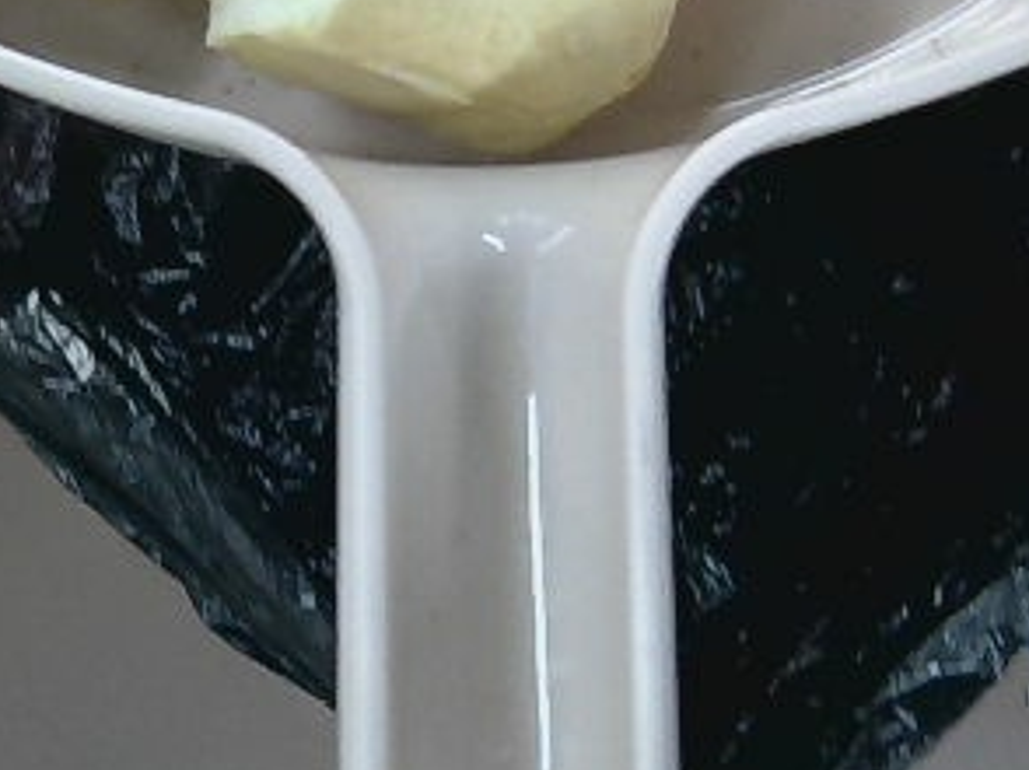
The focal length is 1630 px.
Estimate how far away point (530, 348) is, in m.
0.147
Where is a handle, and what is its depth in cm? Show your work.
Position in the image: (502, 533)
Edge pixels: (345, 747), (674, 739)
Apparent size = √((674 − 345)² + (747 − 739)²) = 329 px
Real size ≈ 2.8 cm
Depth = focal length × real size / apparent size = 1630 × 2.8 / 329 = 13.9 cm
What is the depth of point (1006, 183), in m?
0.333
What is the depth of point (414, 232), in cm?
14.5
